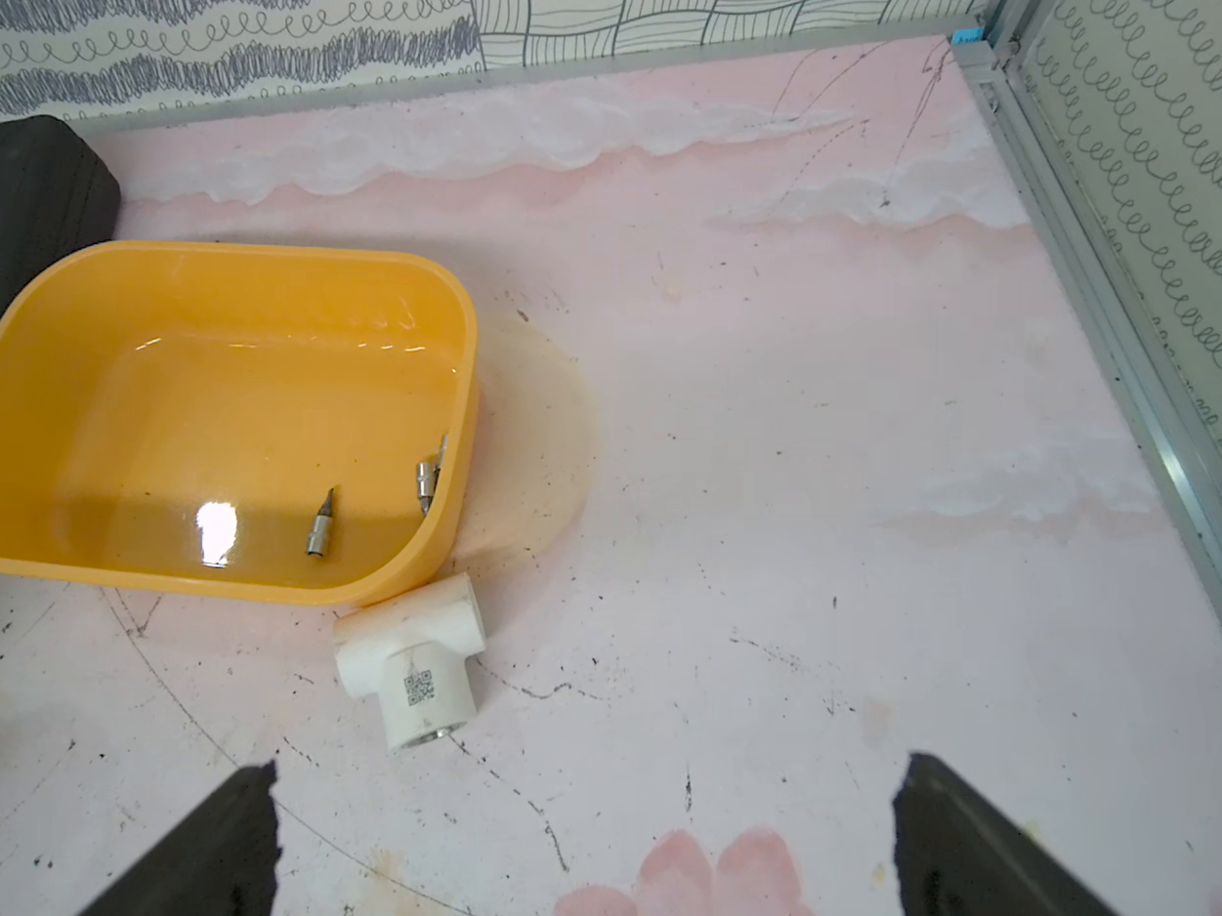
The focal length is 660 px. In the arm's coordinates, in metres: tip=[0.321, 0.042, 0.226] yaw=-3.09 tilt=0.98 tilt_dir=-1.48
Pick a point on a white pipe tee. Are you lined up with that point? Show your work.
White pipe tee: pixel (417, 659)
Spot straight below the gripper: (608, 809)
Gap right in the picture ≈ -0.079 m
Gap up in the picture ≈ 0.049 m
Picture right, in the arm's axes = (cos(yaw), sin(yaw)) = (cos(-3.09), sin(-3.09)) = (-0.999, -0.052)
Picture up, in the arm's axes = (-sin(yaw), cos(yaw)) = (0.052, -0.999)
Move = gap right · picture right + gap up · picture up = -0.079 · (-0.999, -0.052) + 0.049 · (0.052, -0.999) = (0.081, -0.045) m
Goal = tip + move = (0.321, 0.042) + (0.081, -0.045) = (0.402, -0.003) m
Distance to move = √(0.081² + (-0.045)²) = 0.093 m
Lined up (within 0.02 m)? 0.093 ≥ 0.02, so no
